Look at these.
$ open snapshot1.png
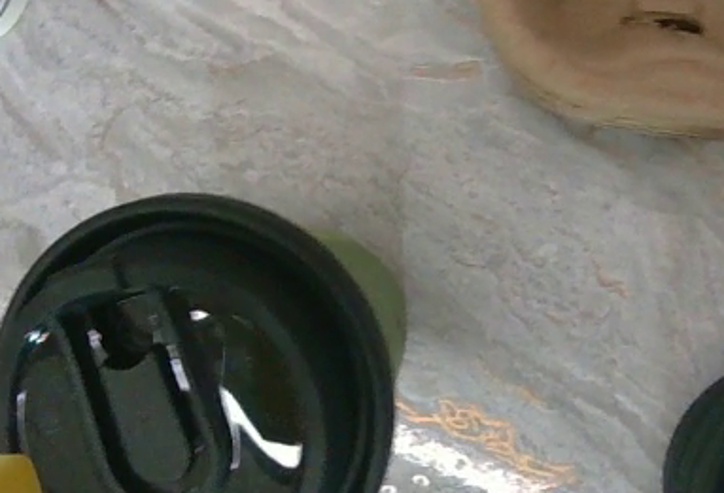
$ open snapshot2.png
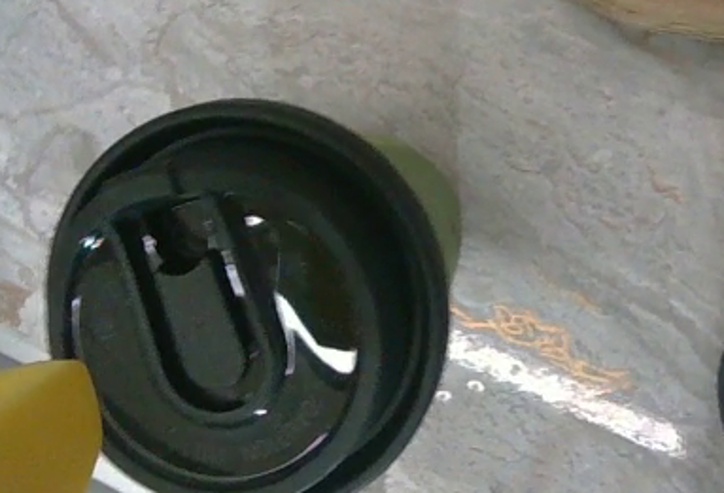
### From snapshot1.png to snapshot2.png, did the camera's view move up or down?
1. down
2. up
1

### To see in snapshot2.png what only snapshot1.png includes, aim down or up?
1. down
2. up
2

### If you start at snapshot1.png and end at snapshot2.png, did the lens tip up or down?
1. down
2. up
1

